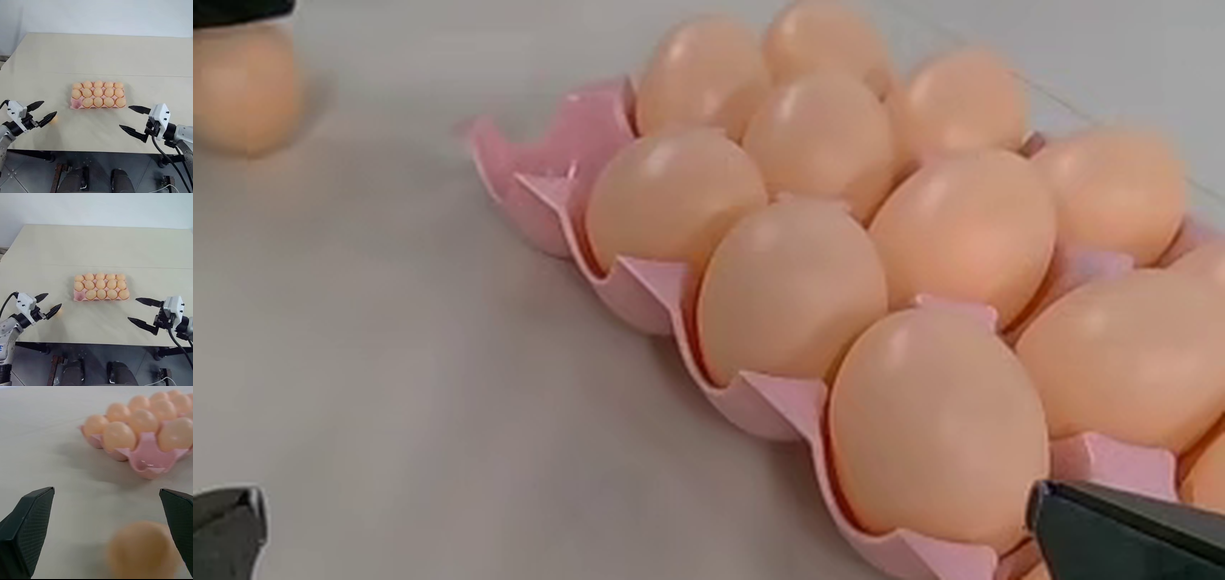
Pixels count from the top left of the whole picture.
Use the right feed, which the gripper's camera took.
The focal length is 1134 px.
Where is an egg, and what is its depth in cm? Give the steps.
Location: (234, 89)
Opposite edges: (232, 26), (247, 157)
Span in the image = √((247 − 232)² + (157 − 26)²) = 132 px
True span ≈ 3.9 cm
Distance from the camera = focal length × true span / span in the image = 1134 × 3.9 / 132 = 33.5 cm
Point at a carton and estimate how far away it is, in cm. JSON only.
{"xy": [529, 179], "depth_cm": 29.1}
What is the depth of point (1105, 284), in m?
0.23
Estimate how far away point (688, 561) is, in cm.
24.2
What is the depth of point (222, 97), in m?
0.33
